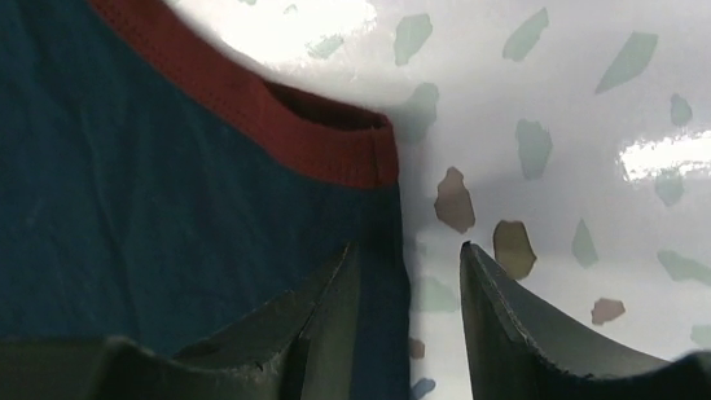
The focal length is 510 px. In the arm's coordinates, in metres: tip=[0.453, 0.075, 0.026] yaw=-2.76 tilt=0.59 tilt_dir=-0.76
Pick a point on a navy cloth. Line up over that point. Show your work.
Navy cloth: at (145, 224)
Where the gripper would land: (420, 236)
Error right in the picture ≈ -0.102 m
Error up in the picture ≈ -0.005 m (as if seen from straight overhead; perspective puts the point's pixel above the landing spot)
Picture right, in the arm's axes = (cos(yaw), sin(yaw)) = (cos(-2.76), sin(-2.76)) = (-0.928, -0.372)
Picture up, in the arm's axes = (-sin(yaw), cos(yaw)) = (0.372, -0.928)
Move = error right * picture right + error up * picture up = -0.102 * (-0.928, -0.372) + (-0.005) * (0.372, -0.928) = (0.093, 0.043) m
Target = tip + move = (0.453, 0.075) + (0.093, 0.043) = (0.546, 0.118) m
Length of the move = sqrt(0.093^2 + 0.043^2) = 0.102 m
Lined up before the move (within 0.02 m)? 0.102 >= 0.02, so no
